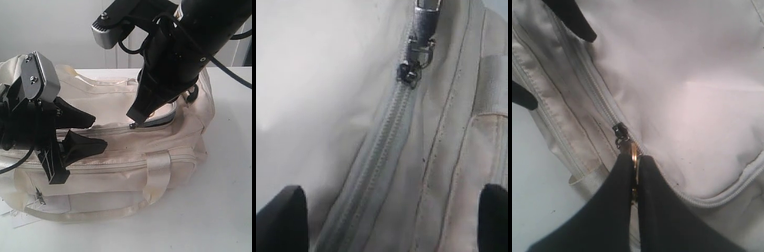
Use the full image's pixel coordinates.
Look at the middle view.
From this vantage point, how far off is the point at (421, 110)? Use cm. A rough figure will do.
18
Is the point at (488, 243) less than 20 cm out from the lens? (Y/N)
Y
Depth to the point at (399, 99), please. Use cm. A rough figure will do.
17
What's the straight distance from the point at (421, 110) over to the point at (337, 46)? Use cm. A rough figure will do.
6
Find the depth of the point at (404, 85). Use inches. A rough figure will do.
7
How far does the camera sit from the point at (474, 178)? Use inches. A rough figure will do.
7
